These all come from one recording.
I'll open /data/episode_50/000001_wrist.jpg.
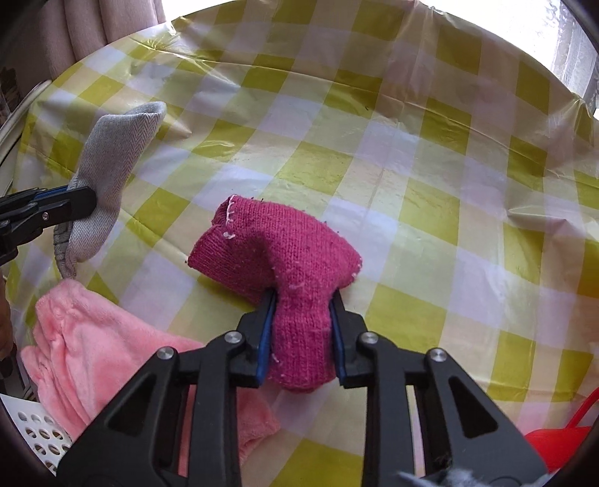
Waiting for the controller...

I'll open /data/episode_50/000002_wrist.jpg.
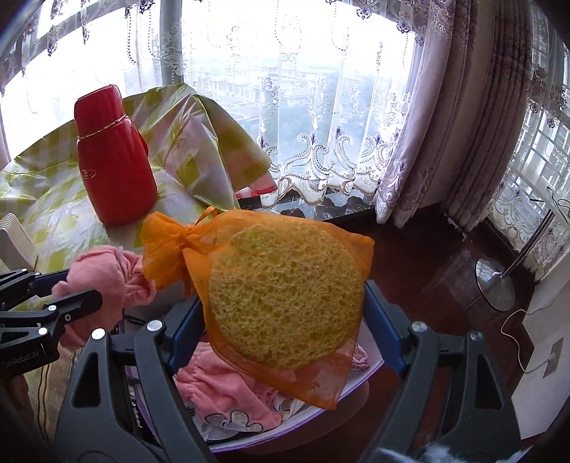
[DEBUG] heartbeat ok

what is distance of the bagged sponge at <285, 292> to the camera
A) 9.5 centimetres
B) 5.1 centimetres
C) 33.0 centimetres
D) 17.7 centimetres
A)
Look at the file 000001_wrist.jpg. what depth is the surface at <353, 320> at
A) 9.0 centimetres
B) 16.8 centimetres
A)
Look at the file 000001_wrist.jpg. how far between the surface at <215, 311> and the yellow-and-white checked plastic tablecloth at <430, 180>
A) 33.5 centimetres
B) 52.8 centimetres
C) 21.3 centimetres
C)
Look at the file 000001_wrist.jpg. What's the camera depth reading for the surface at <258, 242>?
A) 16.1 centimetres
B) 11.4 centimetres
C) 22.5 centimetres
B)
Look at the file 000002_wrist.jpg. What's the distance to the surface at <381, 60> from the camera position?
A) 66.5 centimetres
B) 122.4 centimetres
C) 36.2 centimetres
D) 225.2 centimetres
A)
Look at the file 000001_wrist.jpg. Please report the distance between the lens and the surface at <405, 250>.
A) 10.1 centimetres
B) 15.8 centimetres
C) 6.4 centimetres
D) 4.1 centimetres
B)
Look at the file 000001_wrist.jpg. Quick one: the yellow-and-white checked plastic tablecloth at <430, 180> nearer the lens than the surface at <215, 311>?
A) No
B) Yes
A)
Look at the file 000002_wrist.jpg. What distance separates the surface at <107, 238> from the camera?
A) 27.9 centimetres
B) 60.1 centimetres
A)
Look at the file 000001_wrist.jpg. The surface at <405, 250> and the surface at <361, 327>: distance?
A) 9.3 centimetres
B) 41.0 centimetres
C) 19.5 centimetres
A)
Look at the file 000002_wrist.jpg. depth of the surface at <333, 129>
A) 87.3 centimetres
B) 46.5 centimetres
A)
